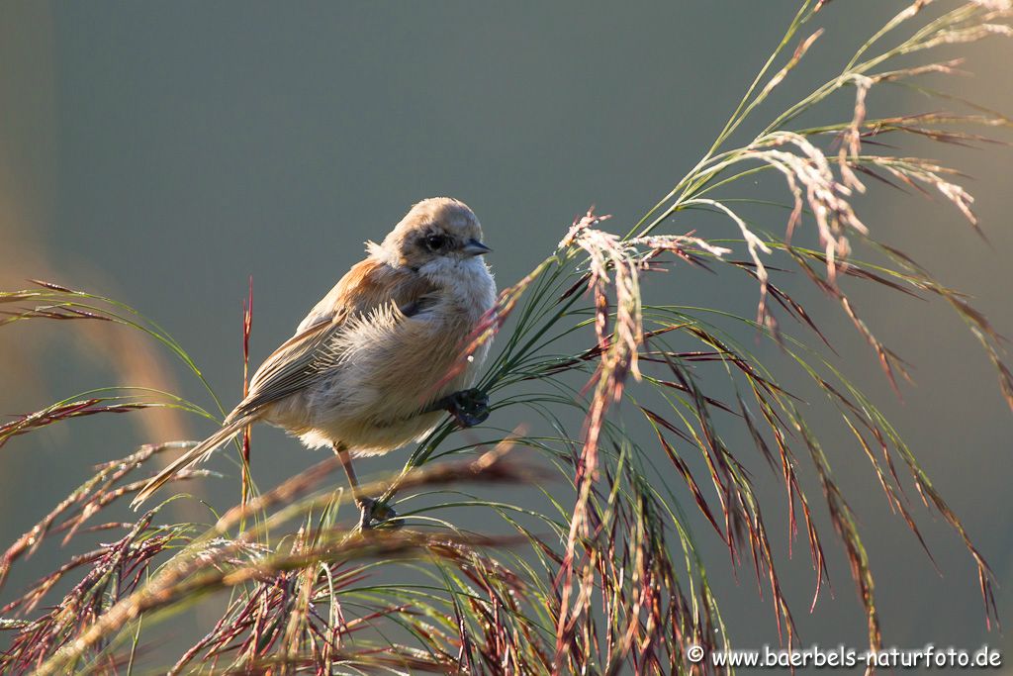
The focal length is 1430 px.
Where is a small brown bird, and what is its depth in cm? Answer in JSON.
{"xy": [377, 349], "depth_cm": 20.6}
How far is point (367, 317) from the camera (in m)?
0.214
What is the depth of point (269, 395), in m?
0.207
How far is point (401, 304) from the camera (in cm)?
21.4
